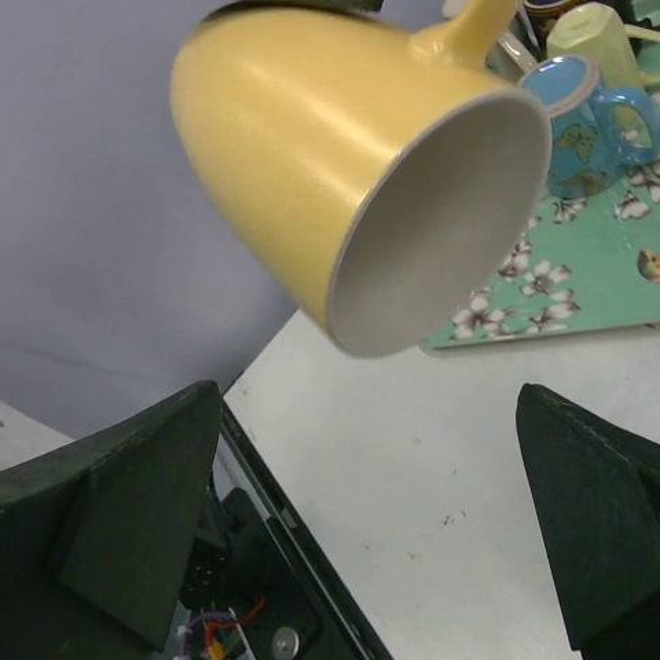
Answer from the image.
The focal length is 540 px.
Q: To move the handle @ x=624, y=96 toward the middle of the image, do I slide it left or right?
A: left
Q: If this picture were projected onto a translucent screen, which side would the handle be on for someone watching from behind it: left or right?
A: left
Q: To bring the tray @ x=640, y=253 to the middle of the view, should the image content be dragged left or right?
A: left
